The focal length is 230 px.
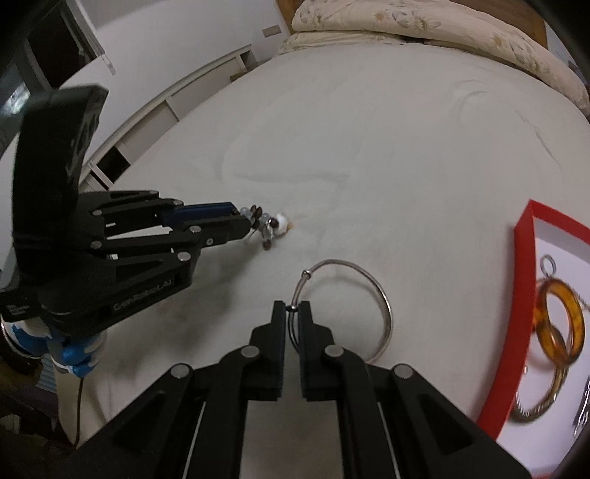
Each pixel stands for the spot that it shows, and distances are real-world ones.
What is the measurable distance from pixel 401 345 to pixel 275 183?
209 mm

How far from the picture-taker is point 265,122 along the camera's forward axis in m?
0.37

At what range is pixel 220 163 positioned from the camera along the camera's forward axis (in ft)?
1.09

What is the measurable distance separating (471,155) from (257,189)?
0.26 m

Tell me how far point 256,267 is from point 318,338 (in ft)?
0.40

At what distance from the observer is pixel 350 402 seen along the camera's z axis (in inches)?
2.05

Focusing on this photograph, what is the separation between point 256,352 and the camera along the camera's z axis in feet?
0.26

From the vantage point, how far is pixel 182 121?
69.3 cm

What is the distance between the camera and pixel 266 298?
0.18 meters

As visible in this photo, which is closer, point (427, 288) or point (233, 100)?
point (427, 288)

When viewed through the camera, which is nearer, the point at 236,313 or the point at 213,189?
the point at 236,313

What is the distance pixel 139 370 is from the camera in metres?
0.17

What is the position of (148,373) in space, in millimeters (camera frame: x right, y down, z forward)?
(-145, 128, 170)

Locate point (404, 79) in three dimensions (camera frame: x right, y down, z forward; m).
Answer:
(0.247, -0.369, 0.345)

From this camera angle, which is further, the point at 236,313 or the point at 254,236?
the point at 254,236

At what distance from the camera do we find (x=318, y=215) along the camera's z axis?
207 millimetres

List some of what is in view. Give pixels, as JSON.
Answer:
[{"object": "bracelet", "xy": [271, 226]}, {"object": "red box", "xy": [516, 331]}, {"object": "thin silver bangle", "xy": [383, 313]}]

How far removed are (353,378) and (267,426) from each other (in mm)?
107
